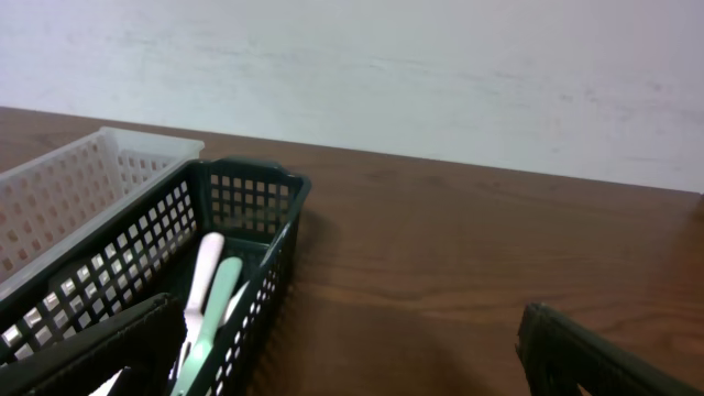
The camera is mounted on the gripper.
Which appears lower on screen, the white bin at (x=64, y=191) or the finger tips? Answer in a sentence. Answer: In the photo, the finger tips appear lower than the white bin at (x=64, y=191).
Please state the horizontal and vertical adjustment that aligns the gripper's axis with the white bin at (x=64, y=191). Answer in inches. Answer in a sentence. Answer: To line the gripper up with the white bin at (x=64, y=191) in its own frame, it should move 11.4 in to the left and 2.9 in down.
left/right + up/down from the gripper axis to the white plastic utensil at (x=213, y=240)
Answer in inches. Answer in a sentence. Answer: The in-plane displacement from the gripper axis to the white plastic utensil at (x=213, y=240) amounts to 5.7 in to the left and 5.1 in down.
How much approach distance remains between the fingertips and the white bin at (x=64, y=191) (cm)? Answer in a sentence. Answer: For the fingertips to be even with the white bin at (x=64, y=191), the arm must advance 25.2 cm.
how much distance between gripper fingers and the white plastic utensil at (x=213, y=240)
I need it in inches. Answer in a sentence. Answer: The distance separating the white plastic utensil at (x=213, y=240) from the fingertips is 12.6 in.
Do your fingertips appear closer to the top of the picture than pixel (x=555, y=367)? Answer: Yes.
